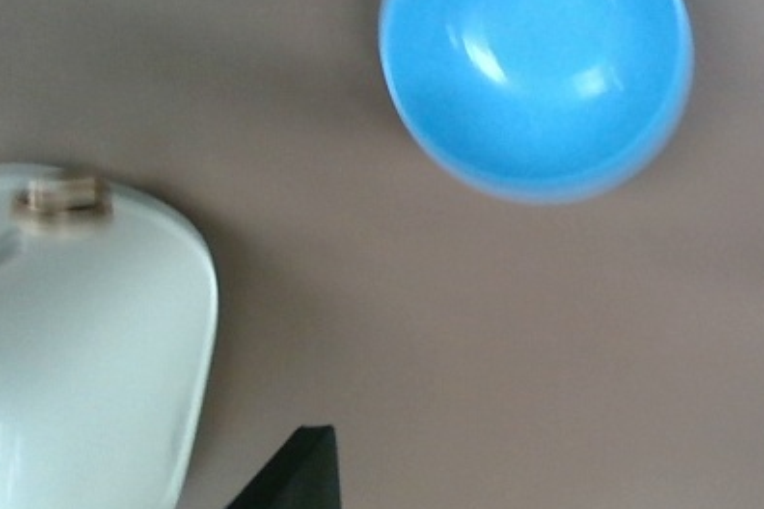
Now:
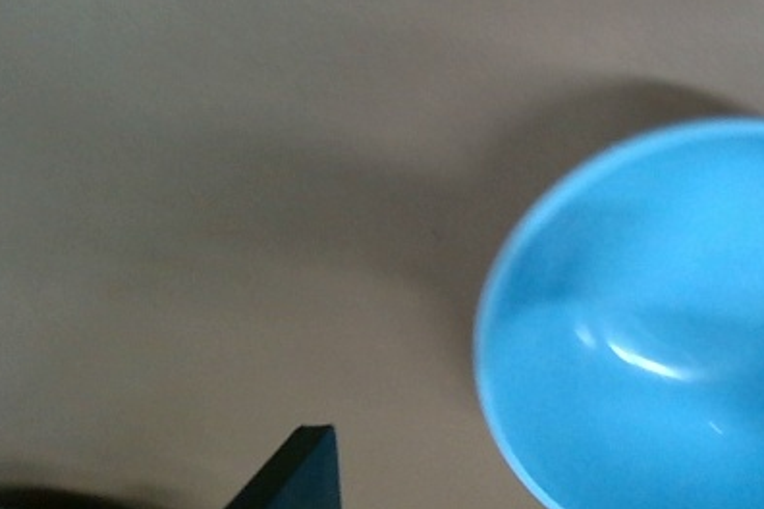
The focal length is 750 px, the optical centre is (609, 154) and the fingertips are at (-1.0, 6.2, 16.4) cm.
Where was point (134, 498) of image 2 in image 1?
[157, 186]
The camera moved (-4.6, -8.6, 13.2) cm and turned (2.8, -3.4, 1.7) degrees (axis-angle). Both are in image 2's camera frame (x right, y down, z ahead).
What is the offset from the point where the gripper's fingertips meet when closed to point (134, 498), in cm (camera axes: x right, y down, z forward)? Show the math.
Same point in image 1: (157, 186)
Lens distortion: small
With the camera's turn undone = (157, 186) rotated by (-2.8, 3.4, -1.7) degrees = (216, 234)
Disparity in y = 234 − 498 = -264 px
Pixels from centre = 234 − 154 = 80 px
Depth = (focal length × move down − pixels from centre × move ahead) ÷ disparity = (750 × (-8.6) − 80 × 13.2) ÷ (-264) = (-6450 − 1056) ÷ (-264) = -7506 ÷ (-264) = 28.4 cm
Right of the camera ≈ -18.2 cm
Down from the camera ≈ 13.2 cm
From the fingertips = (right, down, depth) − fingertips = (-18.2, 13.2, 28.4) − (-1.0, 6.2, 16.4) = (-17.2, 7.0, 12.0) cm
If I closed now, would that point be between the fingertips? no
